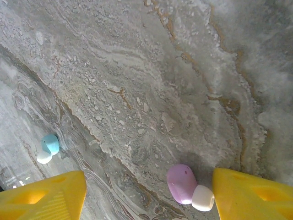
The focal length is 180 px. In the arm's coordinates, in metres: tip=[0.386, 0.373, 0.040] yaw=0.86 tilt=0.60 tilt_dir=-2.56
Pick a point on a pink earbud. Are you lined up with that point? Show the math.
Pink earbud: at (183, 183)
Spot straight below the gripper: (166, 160)
Gap right in the picture ≈ 0.015 m
Gap up in the picture ≈ -0.003 m
Picture right, in the arm's axes = (cos(yaw), sin(yaw)) = (cos(0.86), sin(0.86)) = (0.652, 0.758)
Picture up, in the arm's axes = (-sin(yaw), cos(yaw)) = (-0.758, 0.652)
Move = gap right · picture right + gap up · picture up = 0.015 · (0.652, 0.758) + (-0.003) · (-0.758, 0.652) = (0.012, 0.009) m
Goal = tip + move = (0.386, 0.373) + (0.012, 0.009) = (0.398, 0.382) m
Distance to move = √(0.012² + 0.009²) = 0.015 m
Lined up (within 0.02 m)? 0.015 < 0.02, so yes
